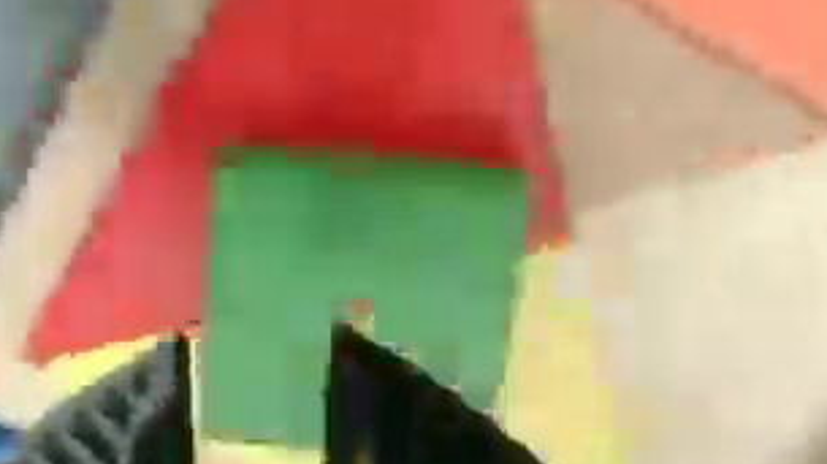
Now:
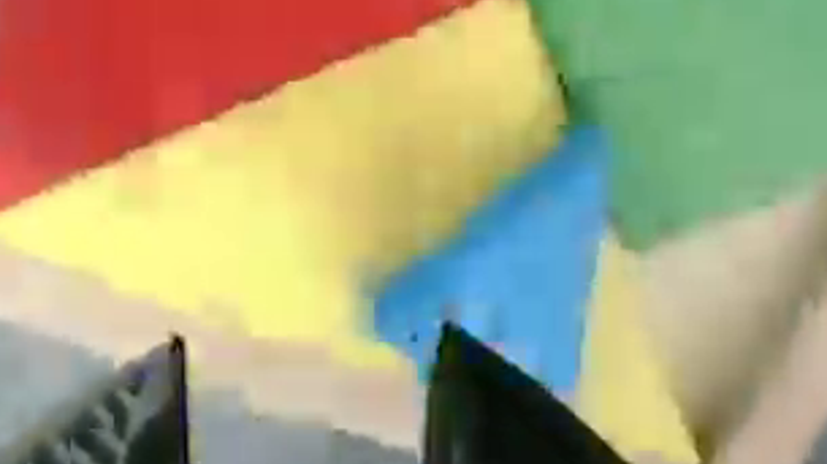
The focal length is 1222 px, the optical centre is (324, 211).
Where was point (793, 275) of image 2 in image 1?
out of view
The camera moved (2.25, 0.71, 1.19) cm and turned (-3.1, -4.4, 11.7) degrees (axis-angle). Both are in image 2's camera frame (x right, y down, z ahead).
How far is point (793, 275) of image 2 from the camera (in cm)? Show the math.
In image 1: out of view, so can't triangulate
Depth by eye ≈ 15.4 cm
